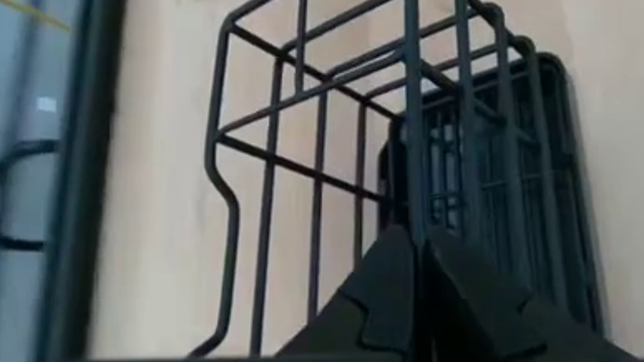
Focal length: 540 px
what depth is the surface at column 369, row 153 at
9.9 inches
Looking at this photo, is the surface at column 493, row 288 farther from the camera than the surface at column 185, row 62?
No
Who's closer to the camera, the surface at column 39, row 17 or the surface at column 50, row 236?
The surface at column 50, row 236
